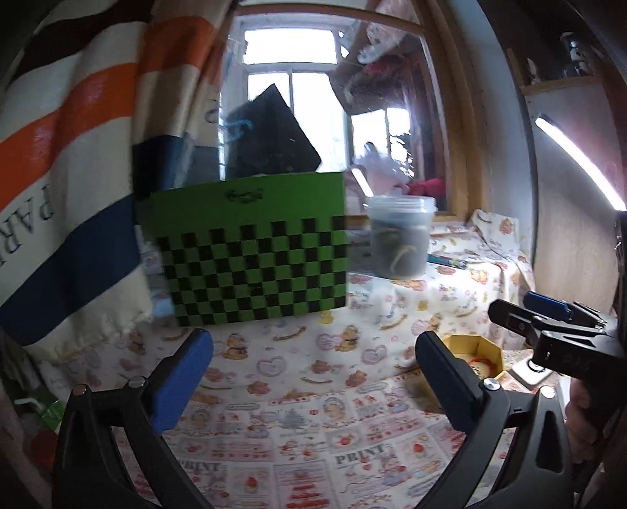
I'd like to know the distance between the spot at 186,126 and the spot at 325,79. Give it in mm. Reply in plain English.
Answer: Roughly 1562mm.
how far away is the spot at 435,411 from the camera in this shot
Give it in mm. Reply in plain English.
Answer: The spot at 435,411 sits about 229mm away.
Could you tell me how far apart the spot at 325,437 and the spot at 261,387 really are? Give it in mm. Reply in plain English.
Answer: It's about 103mm.
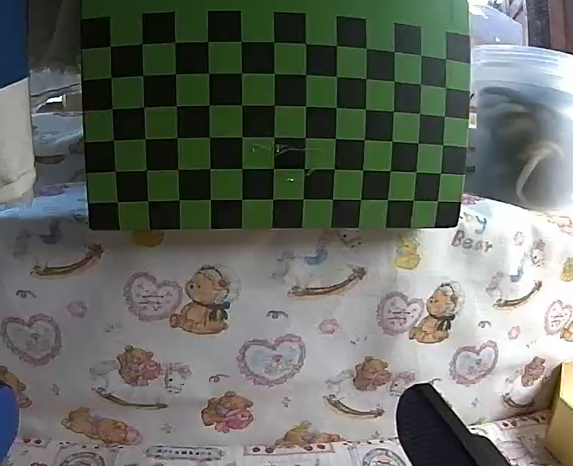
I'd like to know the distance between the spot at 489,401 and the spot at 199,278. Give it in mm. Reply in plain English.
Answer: Roughly 215mm.
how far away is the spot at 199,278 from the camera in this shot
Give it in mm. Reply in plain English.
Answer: The spot at 199,278 sits about 216mm away.
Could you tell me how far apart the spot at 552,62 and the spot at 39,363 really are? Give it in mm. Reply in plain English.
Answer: It's about 358mm.
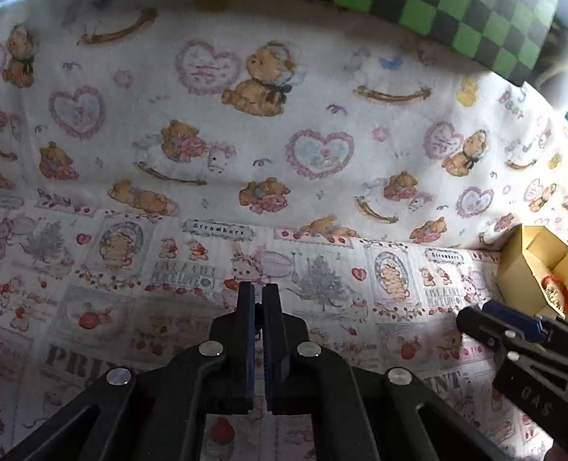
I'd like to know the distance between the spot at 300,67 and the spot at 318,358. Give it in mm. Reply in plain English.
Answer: Roughly 113mm.
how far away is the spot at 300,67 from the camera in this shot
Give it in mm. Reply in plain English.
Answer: The spot at 300,67 sits about 115mm away.
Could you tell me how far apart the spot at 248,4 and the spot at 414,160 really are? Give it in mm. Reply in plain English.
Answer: It's about 122mm.
